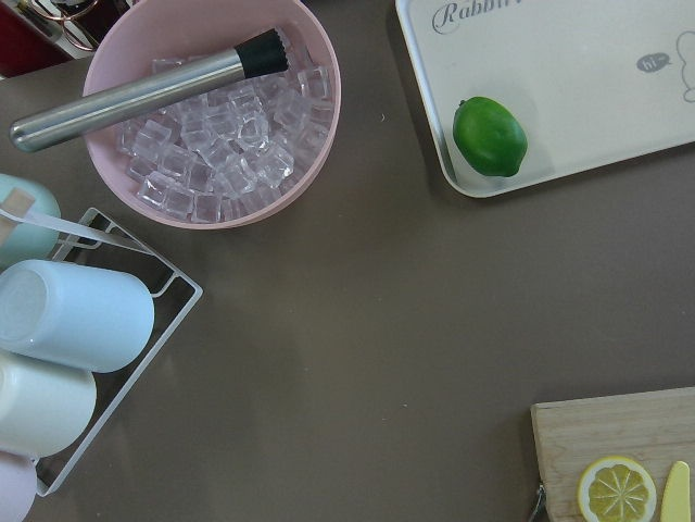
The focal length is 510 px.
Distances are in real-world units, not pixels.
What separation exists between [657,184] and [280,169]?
12.53 inches

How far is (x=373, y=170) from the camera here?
45.6 centimetres

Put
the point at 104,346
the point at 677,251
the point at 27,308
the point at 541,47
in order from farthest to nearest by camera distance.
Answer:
1. the point at 541,47
2. the point at 677,251
3. the point at 104,346
4. the point at 27,308

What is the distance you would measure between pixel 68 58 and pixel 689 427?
69.8 cm

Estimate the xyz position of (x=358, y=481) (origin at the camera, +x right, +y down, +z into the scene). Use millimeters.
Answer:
(9, 183, 426)

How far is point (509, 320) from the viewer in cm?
42.9

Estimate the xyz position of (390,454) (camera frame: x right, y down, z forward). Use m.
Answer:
(0.036, 0.160, 0.426)

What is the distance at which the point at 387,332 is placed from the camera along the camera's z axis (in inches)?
17.26

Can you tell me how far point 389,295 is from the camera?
0.442 m

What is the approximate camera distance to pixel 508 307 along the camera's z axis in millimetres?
431

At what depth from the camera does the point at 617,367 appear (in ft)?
1.366

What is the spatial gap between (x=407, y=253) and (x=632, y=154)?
0.208 meters

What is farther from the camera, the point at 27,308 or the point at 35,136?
the point at 35,136

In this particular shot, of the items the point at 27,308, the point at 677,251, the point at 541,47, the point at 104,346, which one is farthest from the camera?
the point at 541,47

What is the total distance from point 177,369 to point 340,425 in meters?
0.154

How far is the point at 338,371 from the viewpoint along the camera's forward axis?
1.439 ft

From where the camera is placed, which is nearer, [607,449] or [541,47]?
[607,449]

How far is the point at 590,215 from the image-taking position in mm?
432

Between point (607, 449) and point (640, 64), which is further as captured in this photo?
point (640, 64)

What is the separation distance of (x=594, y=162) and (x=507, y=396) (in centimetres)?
21.3

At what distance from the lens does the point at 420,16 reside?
0.465 m

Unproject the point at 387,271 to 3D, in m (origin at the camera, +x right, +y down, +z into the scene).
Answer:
(0.034, 0.006, 0.445)

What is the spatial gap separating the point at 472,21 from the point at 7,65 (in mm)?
454
